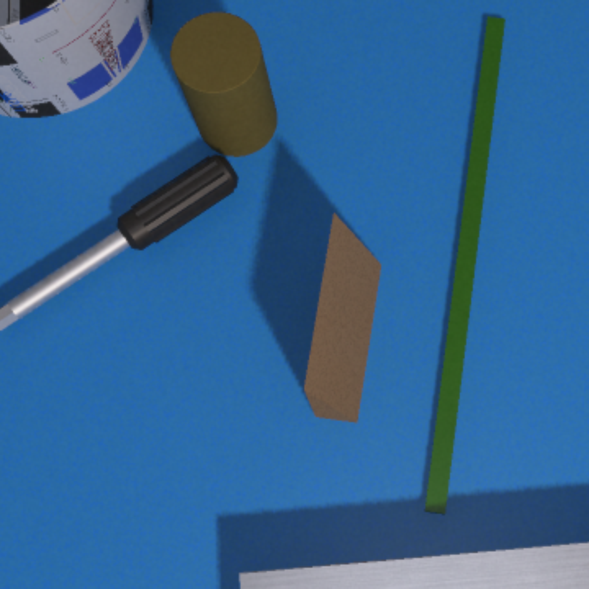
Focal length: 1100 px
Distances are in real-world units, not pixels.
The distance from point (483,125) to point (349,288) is 110 millimetres.
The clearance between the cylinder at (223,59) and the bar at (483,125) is 91 millimetres.
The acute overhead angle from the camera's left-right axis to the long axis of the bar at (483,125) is 81°.
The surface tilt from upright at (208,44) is 90°.
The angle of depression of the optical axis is 73°.
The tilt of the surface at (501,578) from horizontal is 0°.
